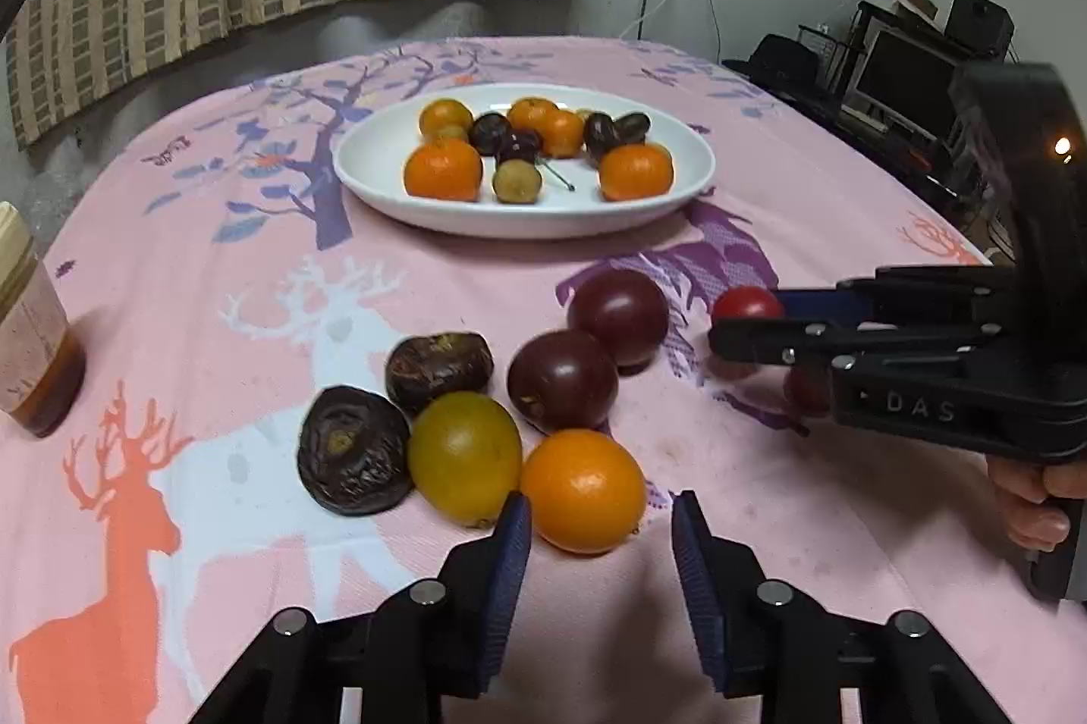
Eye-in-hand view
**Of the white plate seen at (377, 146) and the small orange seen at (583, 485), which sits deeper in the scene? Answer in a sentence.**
Of the white plate seen at (377, 146) and the small orange seen at (583, 485), the camera is farther from the white plate.

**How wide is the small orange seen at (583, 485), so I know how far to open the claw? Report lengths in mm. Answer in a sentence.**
Width-wise, the small orange seen at (583, 485) comes in at 37 mm.

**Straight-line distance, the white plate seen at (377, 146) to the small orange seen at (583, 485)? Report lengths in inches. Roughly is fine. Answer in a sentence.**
The direct distance between the white plate seen at (377, 146) and the small orange seen at (583, 485) works out to 11 in.

